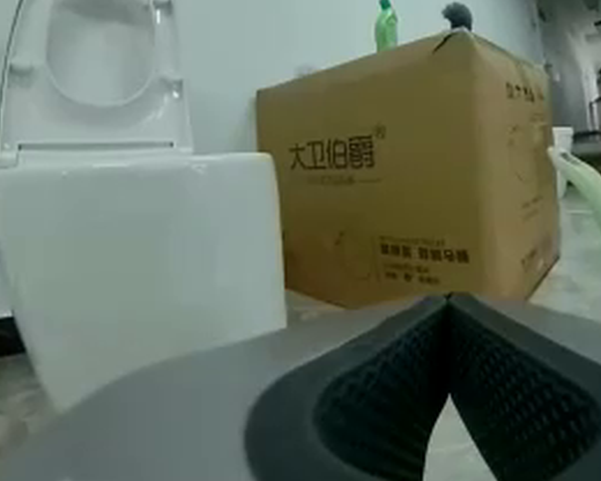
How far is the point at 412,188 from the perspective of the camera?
2.309ft

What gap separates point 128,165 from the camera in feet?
0.957

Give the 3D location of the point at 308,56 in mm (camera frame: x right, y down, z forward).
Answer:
(-7, -683, 1243)

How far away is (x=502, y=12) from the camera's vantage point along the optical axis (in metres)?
2.273

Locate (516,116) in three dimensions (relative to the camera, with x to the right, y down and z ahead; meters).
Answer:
(0.461, -0.255, 0.627)

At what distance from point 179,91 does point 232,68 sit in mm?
420

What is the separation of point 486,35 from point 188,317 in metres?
2.792

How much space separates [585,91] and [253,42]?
465.0 centimetres

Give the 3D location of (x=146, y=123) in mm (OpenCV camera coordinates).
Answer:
(-320, -212, 714)

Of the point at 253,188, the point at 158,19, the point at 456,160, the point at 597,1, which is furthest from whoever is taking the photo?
the point at 597,1

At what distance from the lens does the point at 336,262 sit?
96.7 centimetres

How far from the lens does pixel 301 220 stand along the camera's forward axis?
1.050 meters

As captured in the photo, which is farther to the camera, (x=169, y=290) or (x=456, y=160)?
(x=456, y=160)

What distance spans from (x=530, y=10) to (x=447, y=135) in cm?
381.3

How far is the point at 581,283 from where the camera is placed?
742mm

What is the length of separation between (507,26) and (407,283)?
2.979 m

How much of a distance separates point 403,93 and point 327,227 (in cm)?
42.3

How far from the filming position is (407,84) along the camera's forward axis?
2.106 ft

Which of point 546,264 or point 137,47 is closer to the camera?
point 137,47

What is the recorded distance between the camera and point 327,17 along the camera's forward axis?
1258 mm

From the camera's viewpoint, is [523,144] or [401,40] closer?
[523,144]

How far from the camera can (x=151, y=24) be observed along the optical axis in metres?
0.705

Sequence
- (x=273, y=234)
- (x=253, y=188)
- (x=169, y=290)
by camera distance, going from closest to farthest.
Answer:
1. (x=169, y=290)
2. (x=253, y=188)
3. (x=273, y=234)
